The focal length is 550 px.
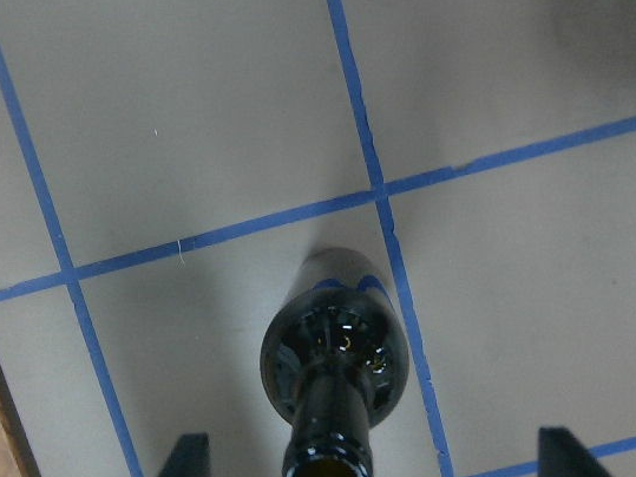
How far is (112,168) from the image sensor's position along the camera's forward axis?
0.40 meters

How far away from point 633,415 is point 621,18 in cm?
29.4

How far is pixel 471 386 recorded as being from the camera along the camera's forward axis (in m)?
0.41

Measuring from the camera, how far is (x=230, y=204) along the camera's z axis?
403 millimetres

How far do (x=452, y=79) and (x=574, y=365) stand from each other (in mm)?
233

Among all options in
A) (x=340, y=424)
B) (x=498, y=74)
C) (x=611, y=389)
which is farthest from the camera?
(x=611, y=389)

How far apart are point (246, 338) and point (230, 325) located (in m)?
0.01

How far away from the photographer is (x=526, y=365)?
411 millimetres

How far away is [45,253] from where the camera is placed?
0.41 metres

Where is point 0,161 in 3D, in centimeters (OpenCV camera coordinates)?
(-23.3, -5.7, 40.6)

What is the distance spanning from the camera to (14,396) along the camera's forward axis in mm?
434

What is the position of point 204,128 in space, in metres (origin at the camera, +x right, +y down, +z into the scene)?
(-0.081, -0.080, 0.395)

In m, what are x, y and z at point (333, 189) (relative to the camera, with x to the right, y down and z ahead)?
(0.011, -0.036, 0.398)

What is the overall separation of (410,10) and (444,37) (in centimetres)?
3.0

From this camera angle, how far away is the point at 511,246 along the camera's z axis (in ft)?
1.30

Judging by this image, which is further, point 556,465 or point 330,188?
point 330,188

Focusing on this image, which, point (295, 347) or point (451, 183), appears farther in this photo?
point (451, 183)

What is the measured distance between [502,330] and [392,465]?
0.451 ft

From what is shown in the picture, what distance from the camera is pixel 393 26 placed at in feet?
1.24

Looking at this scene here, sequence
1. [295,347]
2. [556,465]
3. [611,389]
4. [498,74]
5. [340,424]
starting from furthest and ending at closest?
[611,389] > [498,74] > [295,347] > [340,424] > [556,465]

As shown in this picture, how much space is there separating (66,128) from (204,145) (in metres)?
0.10

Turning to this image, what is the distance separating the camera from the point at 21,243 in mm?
415

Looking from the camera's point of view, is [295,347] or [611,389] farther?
[611,389]
